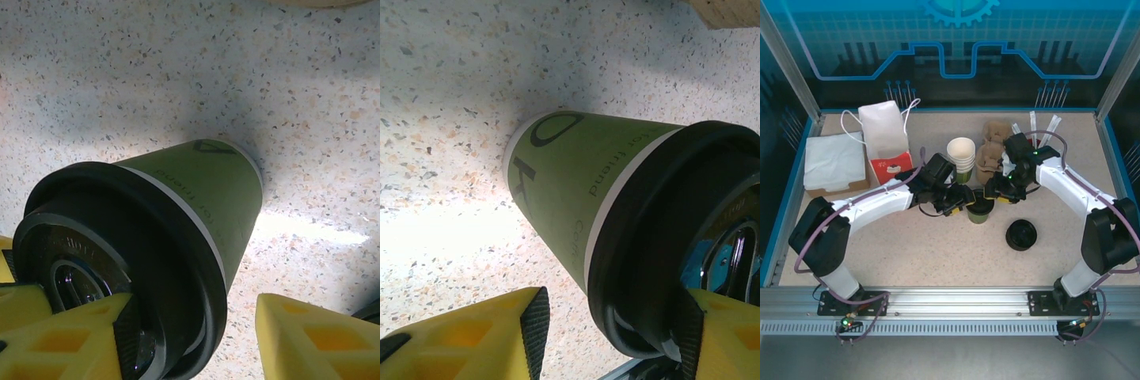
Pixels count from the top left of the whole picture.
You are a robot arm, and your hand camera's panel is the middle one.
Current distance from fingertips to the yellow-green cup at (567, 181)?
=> 0.044 m
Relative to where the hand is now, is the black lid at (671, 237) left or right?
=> Right
